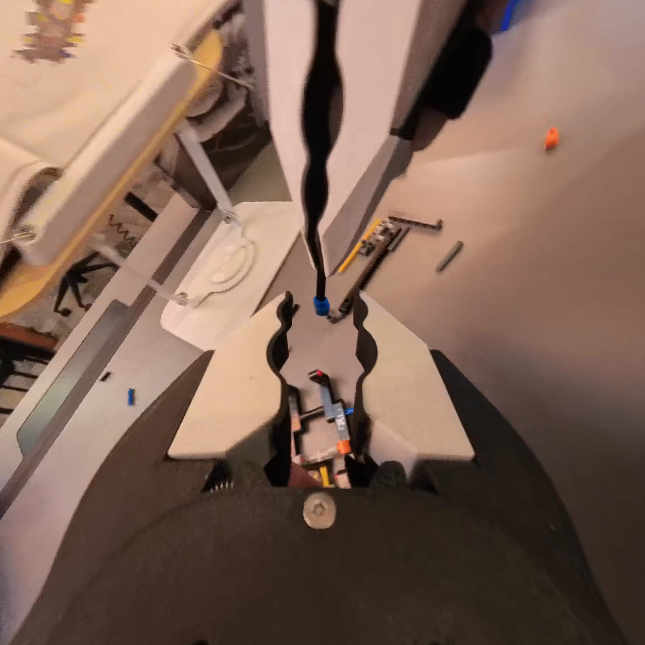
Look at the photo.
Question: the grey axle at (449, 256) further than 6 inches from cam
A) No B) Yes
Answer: B

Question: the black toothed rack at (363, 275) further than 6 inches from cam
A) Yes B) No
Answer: A

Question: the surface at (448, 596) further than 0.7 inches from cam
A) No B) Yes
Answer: B

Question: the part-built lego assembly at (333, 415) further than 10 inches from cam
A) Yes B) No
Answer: B

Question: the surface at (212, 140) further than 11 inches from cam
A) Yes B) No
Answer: A

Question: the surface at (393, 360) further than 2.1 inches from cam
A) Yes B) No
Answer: A

